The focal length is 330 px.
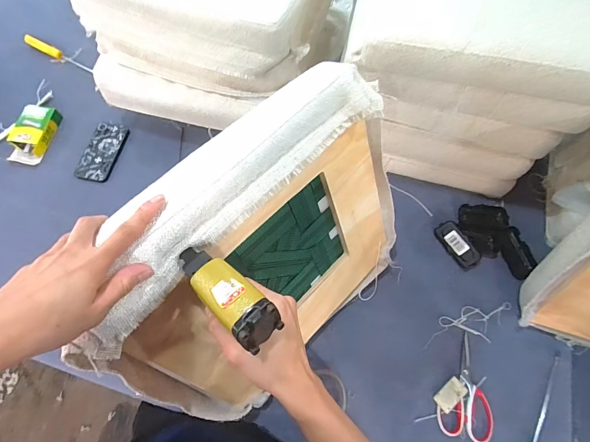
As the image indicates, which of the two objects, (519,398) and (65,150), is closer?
(519,398)

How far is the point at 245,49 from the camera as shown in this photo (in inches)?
24.53

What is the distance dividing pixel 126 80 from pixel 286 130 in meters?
0.532

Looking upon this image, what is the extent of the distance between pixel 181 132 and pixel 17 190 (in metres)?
0.406

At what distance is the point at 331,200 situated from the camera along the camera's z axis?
53.0cm

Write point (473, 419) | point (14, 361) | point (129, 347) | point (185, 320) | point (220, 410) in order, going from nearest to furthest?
point (14, 361) < point (129, 347) < point (185, 320) < point (220, 410) < point (473, 419)

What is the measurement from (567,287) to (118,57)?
1.020m

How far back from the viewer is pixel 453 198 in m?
0.799

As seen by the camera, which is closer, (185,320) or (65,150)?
(185,320)

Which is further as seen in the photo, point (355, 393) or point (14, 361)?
point (355, 393)

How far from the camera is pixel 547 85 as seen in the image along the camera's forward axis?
50.9cm

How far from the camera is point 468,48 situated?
480 millimetres

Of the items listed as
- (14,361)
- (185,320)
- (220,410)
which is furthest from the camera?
(220,410)

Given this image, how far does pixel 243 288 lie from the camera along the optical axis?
30.4cm

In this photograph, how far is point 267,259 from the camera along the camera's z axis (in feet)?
1.649

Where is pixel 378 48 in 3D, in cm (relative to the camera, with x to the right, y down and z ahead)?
(12.6, -26.2, 50.2)

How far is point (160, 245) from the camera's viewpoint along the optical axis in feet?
1.144

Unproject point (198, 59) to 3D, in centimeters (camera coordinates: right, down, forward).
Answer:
(-19.4, -32.5, 66.9)

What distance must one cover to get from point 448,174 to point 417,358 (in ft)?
1.346

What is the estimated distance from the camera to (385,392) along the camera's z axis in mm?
656

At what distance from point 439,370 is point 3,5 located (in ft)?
5.269

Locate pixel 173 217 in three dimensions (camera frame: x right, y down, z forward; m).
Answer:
(-0.129, -0.004, 0.350)

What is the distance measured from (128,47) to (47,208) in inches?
16.31
